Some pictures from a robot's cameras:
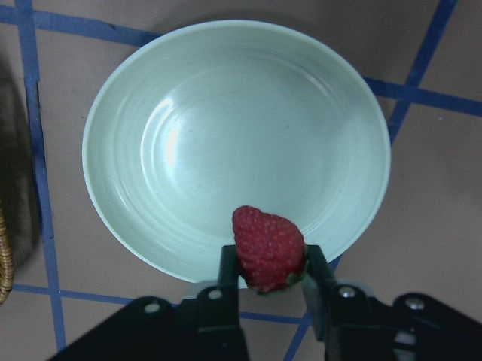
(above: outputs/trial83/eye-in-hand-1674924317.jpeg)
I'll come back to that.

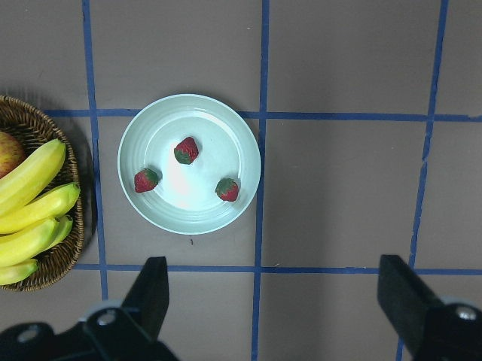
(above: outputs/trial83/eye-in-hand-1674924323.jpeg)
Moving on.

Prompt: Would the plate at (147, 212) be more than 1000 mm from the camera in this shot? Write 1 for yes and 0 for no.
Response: 0

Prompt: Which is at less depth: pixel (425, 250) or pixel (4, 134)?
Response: pixel (4, 134)

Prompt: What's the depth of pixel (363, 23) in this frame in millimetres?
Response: 472

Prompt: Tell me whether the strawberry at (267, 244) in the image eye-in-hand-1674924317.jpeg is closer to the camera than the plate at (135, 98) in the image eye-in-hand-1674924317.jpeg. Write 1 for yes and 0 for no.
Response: 1

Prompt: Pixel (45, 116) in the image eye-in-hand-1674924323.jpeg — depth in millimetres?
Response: 454

